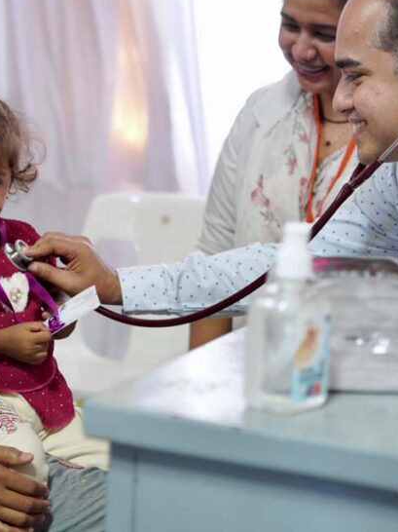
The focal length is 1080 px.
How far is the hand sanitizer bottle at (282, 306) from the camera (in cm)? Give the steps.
Edge pixels: (290, 222), (286, 412)
Real span ≈ 20.0 cm
Span in pixels = √((290 - 286)² + (412 - 222)²) = 190 px
Distance from the camera = focal length × real span / span in pixels = 1080 × 20.0 / 190 = 113.7 cm
